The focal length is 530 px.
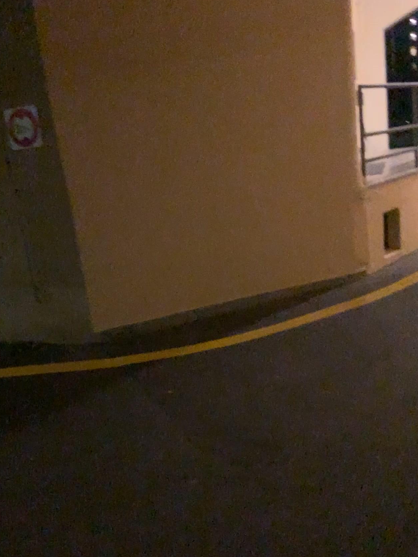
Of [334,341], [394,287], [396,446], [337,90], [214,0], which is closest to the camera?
[396,446]

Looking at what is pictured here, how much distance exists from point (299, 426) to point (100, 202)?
2.33m

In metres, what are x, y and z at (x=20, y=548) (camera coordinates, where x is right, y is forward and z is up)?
(-0.77, 2.14, -1.10)

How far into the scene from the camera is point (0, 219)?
4.15m

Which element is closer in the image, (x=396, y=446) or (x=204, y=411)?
(x=396, y=446)

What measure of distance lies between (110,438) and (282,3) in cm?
375

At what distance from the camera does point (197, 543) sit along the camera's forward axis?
80.1 inches

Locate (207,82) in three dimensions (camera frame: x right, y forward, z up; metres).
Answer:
(-0.01, 4.30, 1.60)

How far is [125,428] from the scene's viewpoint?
115 inches

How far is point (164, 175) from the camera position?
14.1 ft

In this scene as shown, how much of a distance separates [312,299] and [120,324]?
5.51ft

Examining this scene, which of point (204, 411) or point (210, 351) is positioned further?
point (210, 351)

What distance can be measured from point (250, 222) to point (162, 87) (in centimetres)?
136

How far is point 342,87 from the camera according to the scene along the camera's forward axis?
4.95 meters

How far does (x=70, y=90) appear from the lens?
383 cm

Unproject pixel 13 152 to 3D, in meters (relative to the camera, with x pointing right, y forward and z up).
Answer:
(-1.47, 3.91, 0.94)

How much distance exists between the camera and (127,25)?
3.93 meters

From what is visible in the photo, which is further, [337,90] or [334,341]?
[337,90]

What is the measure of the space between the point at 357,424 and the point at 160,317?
7.17 feet

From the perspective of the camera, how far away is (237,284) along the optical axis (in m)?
4.76

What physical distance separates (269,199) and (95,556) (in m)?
3.39

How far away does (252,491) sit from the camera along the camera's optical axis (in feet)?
7.49

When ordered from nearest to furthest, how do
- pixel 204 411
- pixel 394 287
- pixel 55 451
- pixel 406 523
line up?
pixel 406 523 → pixel 55 451 → pixel 204 411 → pixel 394 287
